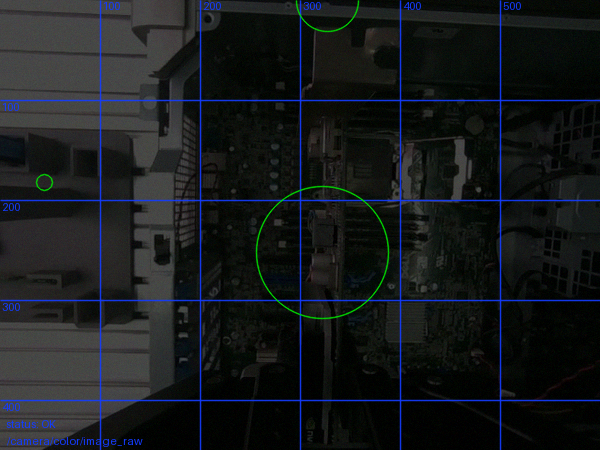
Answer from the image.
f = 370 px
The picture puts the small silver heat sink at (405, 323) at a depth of 392 millimeters.
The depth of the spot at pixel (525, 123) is 392 millimeters.
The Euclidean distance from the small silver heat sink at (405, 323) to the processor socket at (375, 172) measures 163 millimeters.
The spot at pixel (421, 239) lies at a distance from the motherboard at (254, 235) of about 174 millimeters.
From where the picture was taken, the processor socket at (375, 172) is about 381 millimeters away.
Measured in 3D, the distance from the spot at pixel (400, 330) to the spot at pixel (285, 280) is 134 millimeters.
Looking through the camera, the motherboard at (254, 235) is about 385 millimeters away.
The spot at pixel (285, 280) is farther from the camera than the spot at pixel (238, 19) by 152 millimeters.
